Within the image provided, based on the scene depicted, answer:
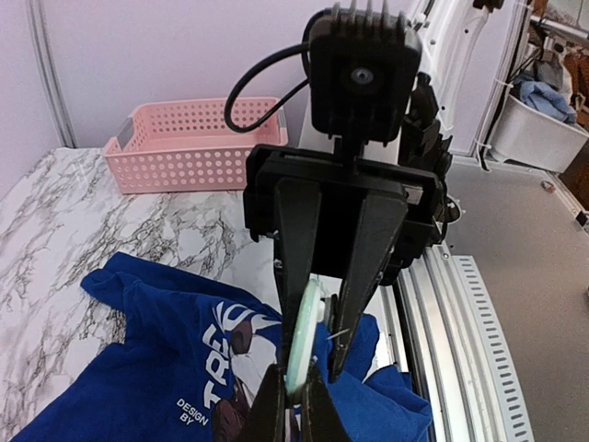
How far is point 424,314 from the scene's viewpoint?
355 mm

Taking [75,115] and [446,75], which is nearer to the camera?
[446,75]

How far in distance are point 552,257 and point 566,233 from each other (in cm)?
11.6

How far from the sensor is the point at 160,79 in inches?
23.08

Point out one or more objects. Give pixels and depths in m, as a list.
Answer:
- thin pin (337,334): 0.108 m
- small pale green disc (306,336): 0.084 m
- aluminium rail (460,322): 0.339 m

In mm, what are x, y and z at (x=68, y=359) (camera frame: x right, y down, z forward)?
(-247, 158, 262)

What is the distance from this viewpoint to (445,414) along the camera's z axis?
0.256 m

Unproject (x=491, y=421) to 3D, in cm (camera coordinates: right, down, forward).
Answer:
(21.7, 22.2, 24.3)

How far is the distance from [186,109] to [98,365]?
49.4 cm

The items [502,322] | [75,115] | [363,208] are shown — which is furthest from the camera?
[75,115]

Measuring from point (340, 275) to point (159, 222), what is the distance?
1.116ft

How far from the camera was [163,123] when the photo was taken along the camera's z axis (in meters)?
0.596

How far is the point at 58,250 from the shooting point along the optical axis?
0.376 m

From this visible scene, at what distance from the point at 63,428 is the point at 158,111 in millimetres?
567

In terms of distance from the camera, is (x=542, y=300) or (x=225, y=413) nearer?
(x=225, y=413)

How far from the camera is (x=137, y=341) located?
285mm

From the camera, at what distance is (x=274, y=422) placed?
0.062 meters

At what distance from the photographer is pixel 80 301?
0.320 m
